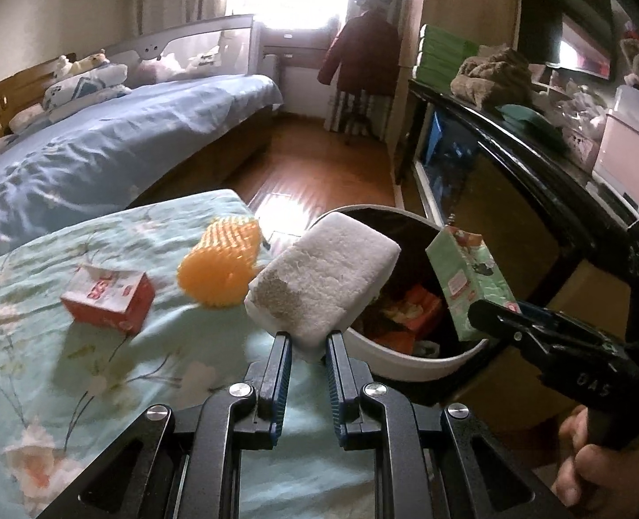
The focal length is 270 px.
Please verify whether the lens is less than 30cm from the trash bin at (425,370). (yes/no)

Yes

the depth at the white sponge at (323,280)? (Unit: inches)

5.1in

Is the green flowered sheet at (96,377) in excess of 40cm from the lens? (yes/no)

No

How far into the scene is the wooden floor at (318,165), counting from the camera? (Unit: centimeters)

165.8cm

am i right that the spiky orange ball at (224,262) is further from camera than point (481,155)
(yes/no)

No

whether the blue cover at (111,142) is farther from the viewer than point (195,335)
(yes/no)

Yes

